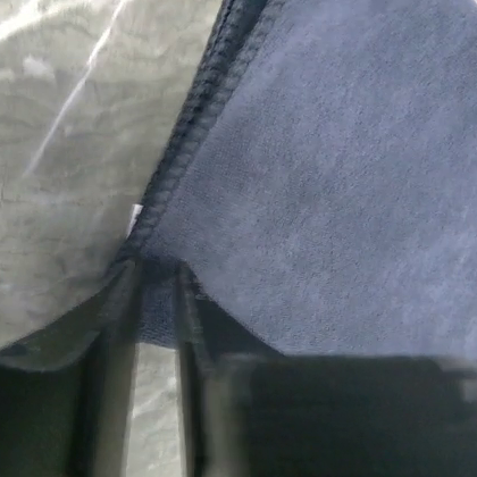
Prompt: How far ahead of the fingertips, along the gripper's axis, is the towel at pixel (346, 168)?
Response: 5.3 cm.

